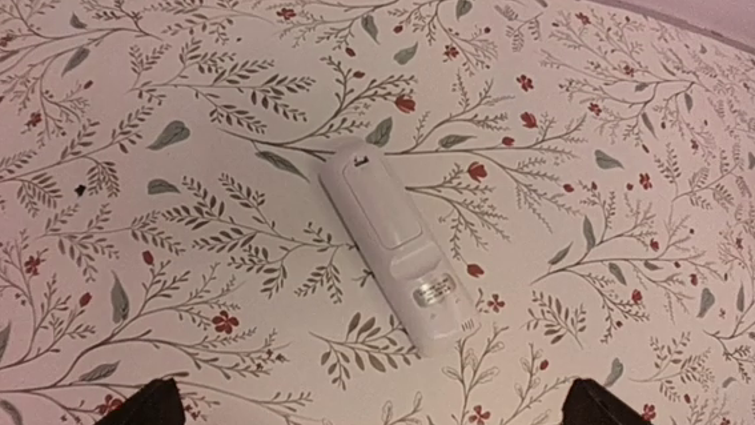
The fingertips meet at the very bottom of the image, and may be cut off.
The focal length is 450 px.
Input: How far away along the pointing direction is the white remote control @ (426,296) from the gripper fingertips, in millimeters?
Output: 146
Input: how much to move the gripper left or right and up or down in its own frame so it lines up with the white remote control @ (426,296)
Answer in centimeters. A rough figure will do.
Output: 3 to the right; 8 down
